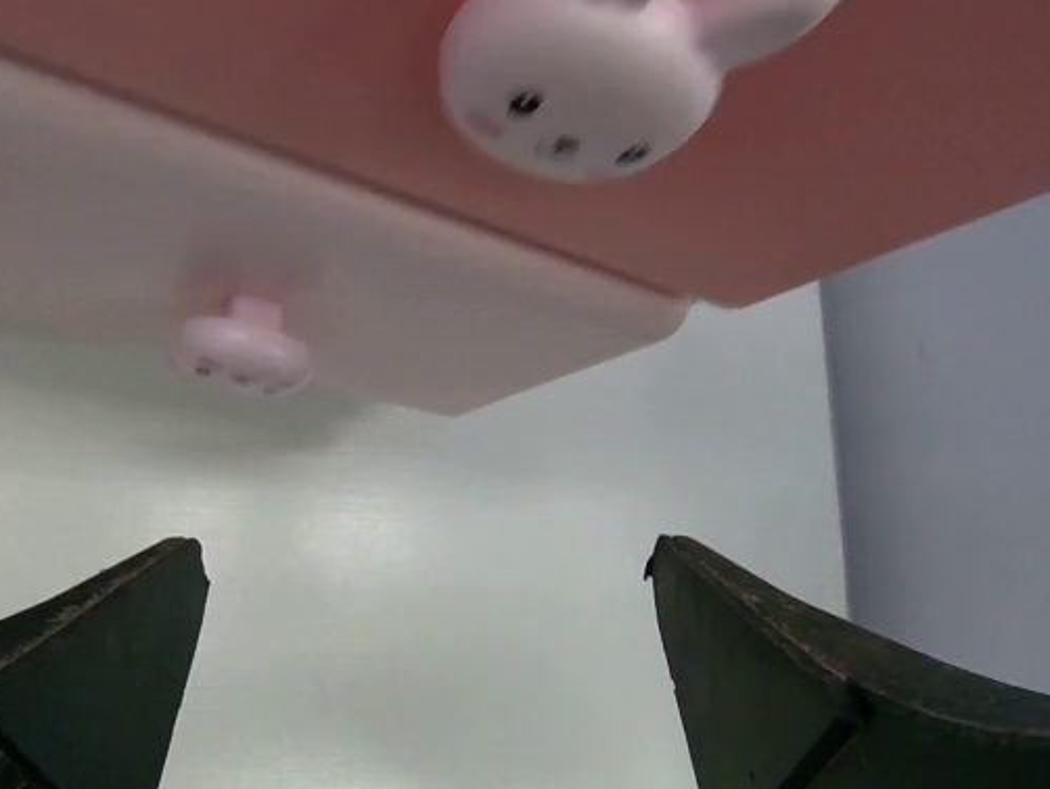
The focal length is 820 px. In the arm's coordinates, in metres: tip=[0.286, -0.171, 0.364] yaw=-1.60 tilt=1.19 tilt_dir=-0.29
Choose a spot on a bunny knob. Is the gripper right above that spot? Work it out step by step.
Bunny knob: pixel (590, 76)
Going straight down, the gripper lands at: (97, 618)
Error right in the picture ~ 0.015 m
Error up in the picture ~ 0.083 m
Picture right, in the arm's axes = (cos(yaw), sin(yaw)) = (cos(-1.60), sin(-1.60)) = (-0.029, -1.000)
Picture up, in the arm's axes = (-sin(yaw), cos(yaw)) = (1.000, -0.029)
Move = error right * picture right + error up * picture up = 0.015 * (-0.029, -1.000) + 0.083 * (1.000, -0.029) = (0.083, -0.017) m
New position = tip + move = (0.286, -0.171) + (0.083, -0.017) = (0.369, -0.188) m
Distance to move = sqrt(0.083**2 + (-0.017)**2) = 0.085 m
Lined up (within 0.02 m)? 0.085 >= 0.02, so no
